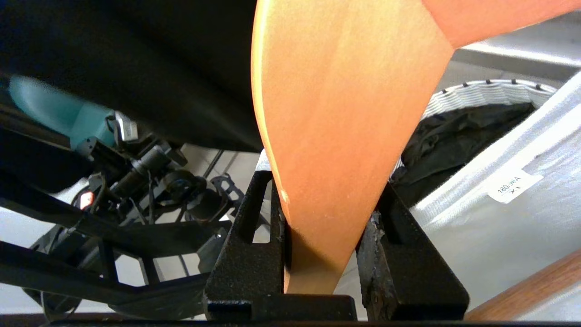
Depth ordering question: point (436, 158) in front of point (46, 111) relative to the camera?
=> Yes.
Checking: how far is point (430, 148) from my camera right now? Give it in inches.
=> Its depth is about 23.5 inches.
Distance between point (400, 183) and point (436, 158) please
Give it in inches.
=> 3.4 inches or so.
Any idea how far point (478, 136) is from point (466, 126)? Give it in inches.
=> Approximately 1.3 inches.
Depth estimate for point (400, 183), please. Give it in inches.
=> Depth: 24.4 inches.
